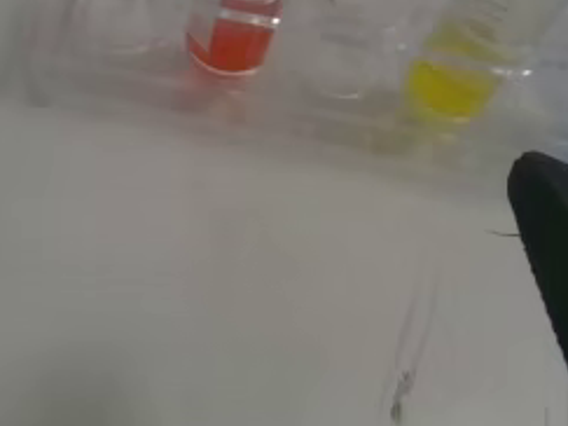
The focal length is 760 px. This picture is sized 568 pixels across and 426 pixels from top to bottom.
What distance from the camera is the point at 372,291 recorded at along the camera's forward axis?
0.26m

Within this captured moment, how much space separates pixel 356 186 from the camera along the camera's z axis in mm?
271

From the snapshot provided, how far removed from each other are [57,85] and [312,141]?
9.3cm

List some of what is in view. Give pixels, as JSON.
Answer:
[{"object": "clear rack", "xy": [122, 29]}]

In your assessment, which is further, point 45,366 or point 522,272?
point 522,272

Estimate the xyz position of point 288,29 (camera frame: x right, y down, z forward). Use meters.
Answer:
(0.001, -0.068, 0.284)

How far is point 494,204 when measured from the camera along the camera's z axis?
0.917 feet

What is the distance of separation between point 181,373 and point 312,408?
0.135 feet

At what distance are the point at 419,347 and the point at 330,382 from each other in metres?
0.03

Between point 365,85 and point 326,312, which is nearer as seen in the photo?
point 326,312

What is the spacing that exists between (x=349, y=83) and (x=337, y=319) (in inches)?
3.47

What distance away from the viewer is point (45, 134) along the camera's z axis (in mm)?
253

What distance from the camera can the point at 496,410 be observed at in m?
0.25

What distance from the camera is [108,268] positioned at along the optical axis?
9.44 inches

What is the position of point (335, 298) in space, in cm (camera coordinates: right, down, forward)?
(1.6, 2.8, 25.2)

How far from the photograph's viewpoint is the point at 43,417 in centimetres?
21.7

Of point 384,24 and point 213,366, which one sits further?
point 384,24

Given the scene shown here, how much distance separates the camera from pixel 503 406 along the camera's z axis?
0.822 ft
